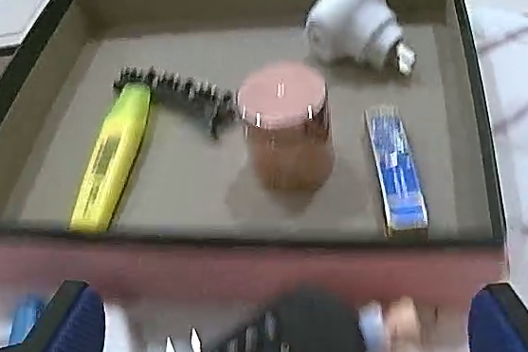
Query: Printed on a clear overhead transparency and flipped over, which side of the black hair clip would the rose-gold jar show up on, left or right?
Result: left
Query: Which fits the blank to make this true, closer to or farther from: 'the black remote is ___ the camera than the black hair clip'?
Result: closer to
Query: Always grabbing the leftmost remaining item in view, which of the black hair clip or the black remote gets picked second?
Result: the black remote
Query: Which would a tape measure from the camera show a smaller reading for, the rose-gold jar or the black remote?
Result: the black remote
